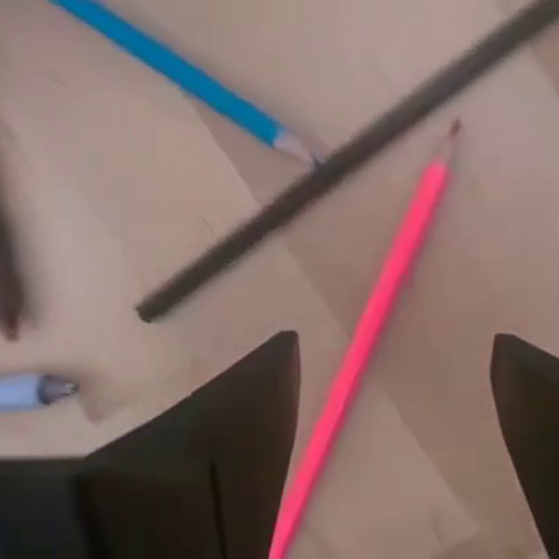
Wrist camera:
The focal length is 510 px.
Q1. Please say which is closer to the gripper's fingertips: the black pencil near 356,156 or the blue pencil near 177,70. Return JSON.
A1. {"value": "black pencil"}

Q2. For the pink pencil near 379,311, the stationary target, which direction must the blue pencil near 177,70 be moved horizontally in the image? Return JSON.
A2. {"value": "right"}

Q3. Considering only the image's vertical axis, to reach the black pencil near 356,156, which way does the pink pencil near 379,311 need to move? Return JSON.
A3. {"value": "up"}

